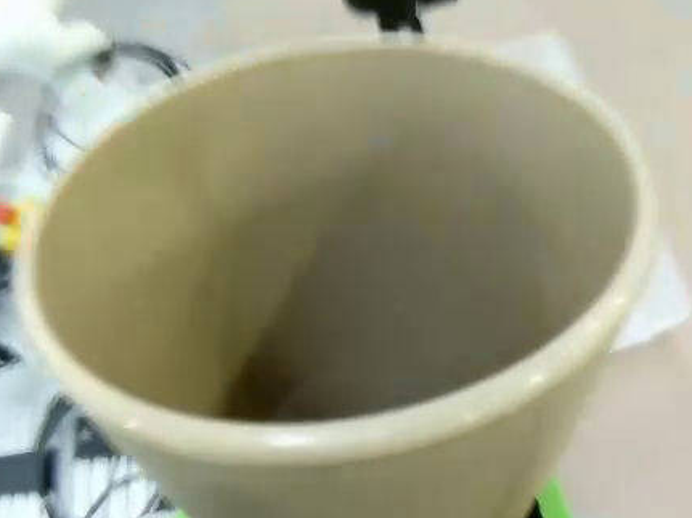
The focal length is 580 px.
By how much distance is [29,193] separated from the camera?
926 millimetres

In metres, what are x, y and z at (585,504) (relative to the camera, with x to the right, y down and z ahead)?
(0.170, 0.173, 0.364)

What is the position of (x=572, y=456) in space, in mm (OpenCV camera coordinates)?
(164, 142, 383)

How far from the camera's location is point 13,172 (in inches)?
38.87

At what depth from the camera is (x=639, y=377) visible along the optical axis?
1.303ft

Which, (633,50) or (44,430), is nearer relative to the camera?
(633,50)

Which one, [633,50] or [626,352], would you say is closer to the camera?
[626,352]

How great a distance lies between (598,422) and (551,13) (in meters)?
0.487

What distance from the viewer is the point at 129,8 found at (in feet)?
9.122

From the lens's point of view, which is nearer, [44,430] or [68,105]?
[44,430]

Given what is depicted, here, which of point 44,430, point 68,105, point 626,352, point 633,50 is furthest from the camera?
point 68,105

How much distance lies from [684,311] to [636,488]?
0.149 meters

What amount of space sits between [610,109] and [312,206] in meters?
0.514

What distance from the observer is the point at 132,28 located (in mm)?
2658

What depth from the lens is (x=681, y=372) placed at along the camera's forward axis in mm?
389

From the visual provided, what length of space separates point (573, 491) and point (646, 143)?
1.092ft

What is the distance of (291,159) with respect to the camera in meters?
0.114

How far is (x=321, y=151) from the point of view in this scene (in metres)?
0.114

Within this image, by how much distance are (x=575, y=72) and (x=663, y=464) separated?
1.328 feet

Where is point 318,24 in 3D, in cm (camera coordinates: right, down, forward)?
(-3.8, -31.0, 72.8)

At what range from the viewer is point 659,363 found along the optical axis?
398 mm

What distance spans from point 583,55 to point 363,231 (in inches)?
22.42

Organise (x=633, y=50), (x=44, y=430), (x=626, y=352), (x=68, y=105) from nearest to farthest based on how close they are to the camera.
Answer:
1. (x=626, y=352)
2. (x=633, y=50)
3. (x=44, y=430)
4. (x=68, y=105)
